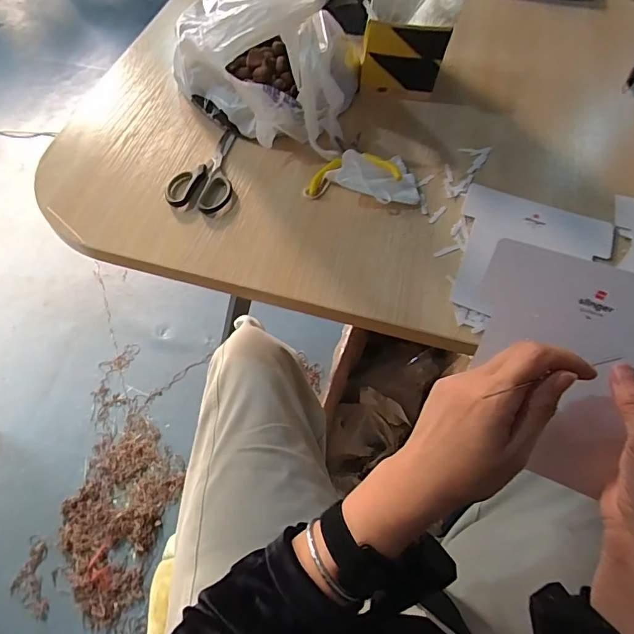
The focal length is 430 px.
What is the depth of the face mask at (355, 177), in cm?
50.7
